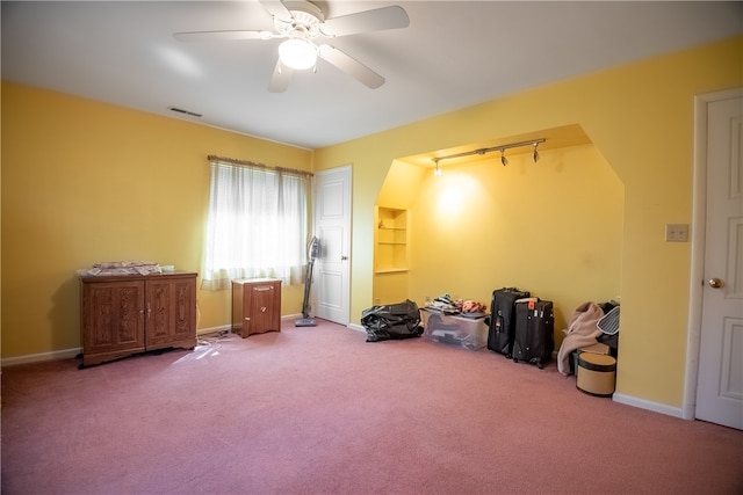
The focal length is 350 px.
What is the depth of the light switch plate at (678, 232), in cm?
258.8
